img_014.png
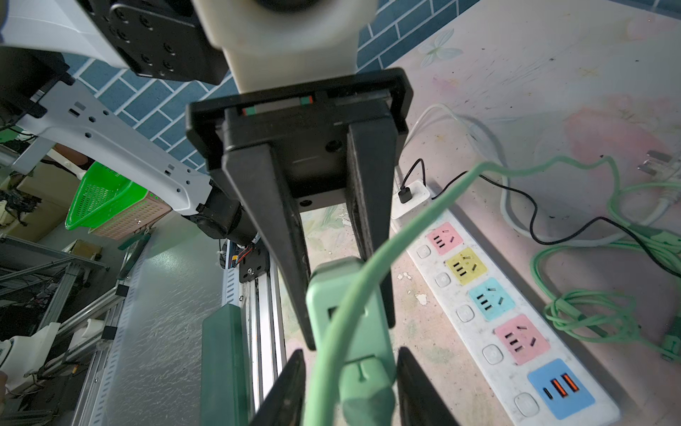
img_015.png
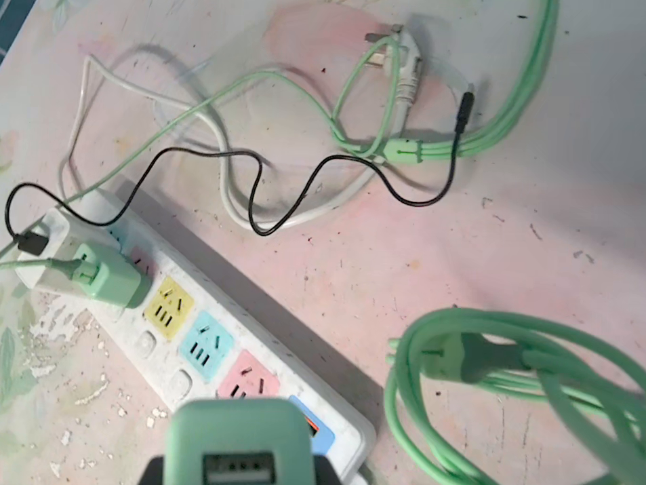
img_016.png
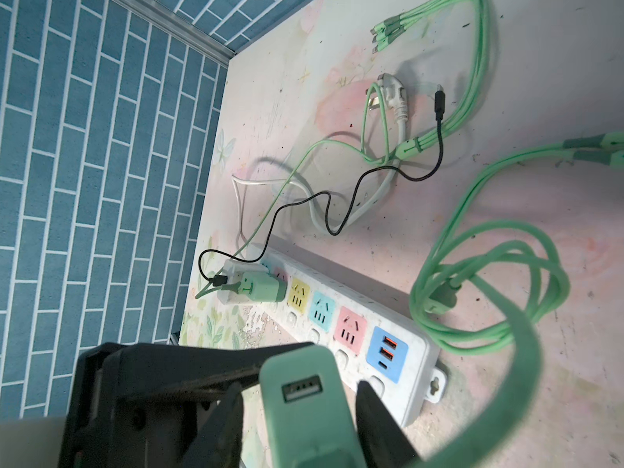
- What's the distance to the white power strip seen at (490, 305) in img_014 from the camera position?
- ~26.2 cm
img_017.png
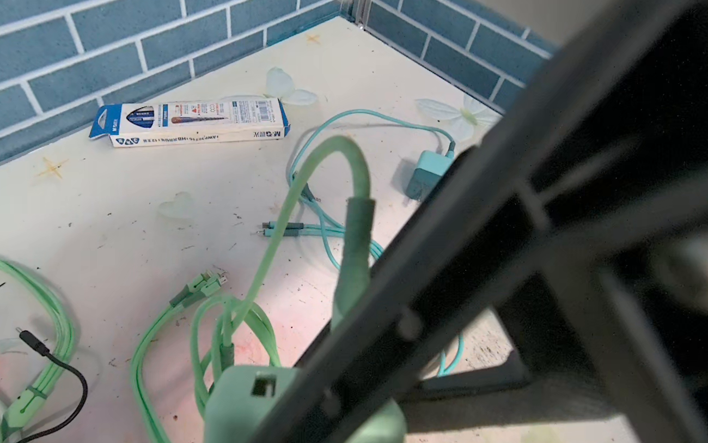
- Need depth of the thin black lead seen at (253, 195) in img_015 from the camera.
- ~36.0 cm
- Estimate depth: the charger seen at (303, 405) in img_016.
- ~7.4 cm
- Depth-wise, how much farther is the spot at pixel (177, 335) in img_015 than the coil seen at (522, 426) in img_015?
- ~4.4 cm
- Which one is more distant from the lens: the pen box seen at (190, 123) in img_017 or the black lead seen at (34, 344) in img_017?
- the pen box
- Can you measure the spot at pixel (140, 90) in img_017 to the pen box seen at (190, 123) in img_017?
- ~11.8 cm
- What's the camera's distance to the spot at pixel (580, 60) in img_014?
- ~37.4 cm
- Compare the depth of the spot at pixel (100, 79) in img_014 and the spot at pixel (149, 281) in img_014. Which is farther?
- the spot at pixel (149, 281) in img_014
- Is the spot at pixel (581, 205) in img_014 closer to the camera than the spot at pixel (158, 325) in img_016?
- yes
